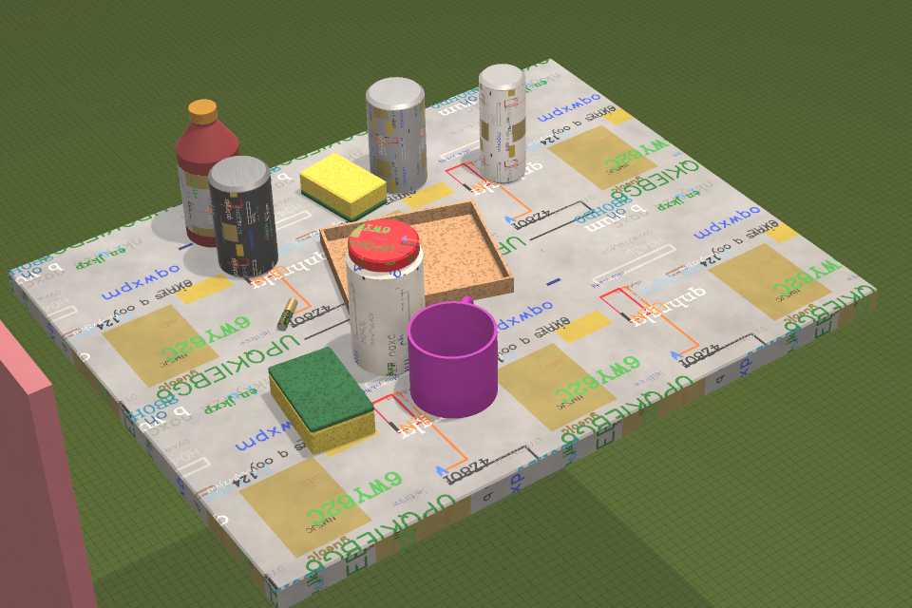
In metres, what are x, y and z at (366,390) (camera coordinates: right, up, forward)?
(-0.091, -0.088, 1.944)

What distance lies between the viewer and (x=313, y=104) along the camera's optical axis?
3787mm

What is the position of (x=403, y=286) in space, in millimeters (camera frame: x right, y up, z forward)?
(-52, 17, 1886)

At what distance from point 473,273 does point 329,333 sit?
180 mm

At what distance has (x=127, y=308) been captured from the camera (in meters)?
2.056

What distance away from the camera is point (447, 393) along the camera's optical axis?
1.888m

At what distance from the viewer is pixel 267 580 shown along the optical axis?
174.6 centimetres

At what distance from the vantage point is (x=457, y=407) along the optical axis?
74.76 inches

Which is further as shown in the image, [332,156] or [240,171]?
[332,156]

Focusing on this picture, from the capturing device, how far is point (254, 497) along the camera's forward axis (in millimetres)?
1827

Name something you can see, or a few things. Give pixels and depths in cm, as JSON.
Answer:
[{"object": "sponge", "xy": [343, 187], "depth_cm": 216.8}, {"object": "battery", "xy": [287, 314], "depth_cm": 202.5}]

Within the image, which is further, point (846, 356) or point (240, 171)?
point (846, 356)

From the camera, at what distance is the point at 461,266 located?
209.6 cm

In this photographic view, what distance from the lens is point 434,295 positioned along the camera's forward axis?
2034mm

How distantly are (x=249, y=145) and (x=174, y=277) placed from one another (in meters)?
1.607

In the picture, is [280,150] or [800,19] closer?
[280,150]

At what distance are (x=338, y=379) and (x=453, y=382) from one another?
0.383ft

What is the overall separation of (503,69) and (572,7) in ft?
6.370
